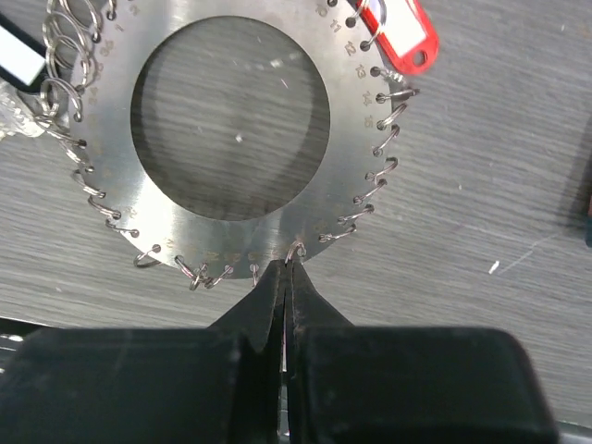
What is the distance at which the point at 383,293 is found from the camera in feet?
0.676

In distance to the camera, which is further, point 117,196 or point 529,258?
point 529,258

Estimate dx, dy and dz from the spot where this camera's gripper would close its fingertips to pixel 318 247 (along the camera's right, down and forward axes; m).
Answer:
(0.017, -0.007, 0.041)

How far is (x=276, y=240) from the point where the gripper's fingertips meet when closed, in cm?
4.0

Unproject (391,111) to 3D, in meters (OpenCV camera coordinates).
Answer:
(0.048, -0.055, 0.172)

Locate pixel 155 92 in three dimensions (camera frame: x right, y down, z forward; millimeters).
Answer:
(-62, -61, 166)

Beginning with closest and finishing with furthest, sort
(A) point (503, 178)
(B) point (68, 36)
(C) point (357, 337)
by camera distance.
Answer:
(C) point (357, 337)
(B) point (68, 36)
(A) point (503, 178)

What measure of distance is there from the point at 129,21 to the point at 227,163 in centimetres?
7.2

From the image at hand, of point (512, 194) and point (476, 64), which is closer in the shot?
point (476, 64)

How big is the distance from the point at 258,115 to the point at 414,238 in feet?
0.342

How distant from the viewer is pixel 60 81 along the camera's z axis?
0.525 feet

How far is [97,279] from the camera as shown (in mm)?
193

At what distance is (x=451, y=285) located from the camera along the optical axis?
207 millimetres

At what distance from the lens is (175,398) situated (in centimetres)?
3.1

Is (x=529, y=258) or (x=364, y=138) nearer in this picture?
(x=364, y=138)

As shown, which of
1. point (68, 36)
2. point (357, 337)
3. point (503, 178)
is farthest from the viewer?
point (503, 178)

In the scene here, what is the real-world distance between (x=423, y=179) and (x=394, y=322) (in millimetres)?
85

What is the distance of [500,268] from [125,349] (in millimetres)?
219

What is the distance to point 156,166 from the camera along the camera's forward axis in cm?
17.6

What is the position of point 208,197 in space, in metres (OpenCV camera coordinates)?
(-0.041, -0.014, 0.183)

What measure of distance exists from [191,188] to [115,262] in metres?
0.058

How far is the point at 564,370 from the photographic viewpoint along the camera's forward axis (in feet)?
0.761

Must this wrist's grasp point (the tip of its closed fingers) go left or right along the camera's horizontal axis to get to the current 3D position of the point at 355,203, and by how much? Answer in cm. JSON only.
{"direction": "right", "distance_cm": 3.5}

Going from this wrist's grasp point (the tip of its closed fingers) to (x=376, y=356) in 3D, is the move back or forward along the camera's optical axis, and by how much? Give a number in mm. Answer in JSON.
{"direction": "back", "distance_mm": 116}

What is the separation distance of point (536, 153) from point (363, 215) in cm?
9.4

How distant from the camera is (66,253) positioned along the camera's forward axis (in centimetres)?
18.8

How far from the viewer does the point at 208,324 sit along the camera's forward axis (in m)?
0.206
